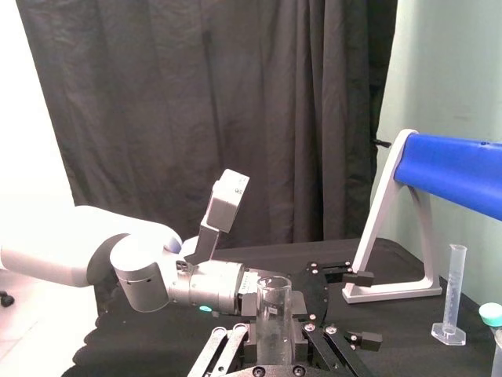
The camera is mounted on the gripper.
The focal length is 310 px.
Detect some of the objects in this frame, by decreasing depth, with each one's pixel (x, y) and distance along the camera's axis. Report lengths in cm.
black curtain: [149, 102]; 115.7 cm
clear graduated cylinder: [447, 332]; 41.9 cm
blue and white rack: [467, 173]; 32.9 cm

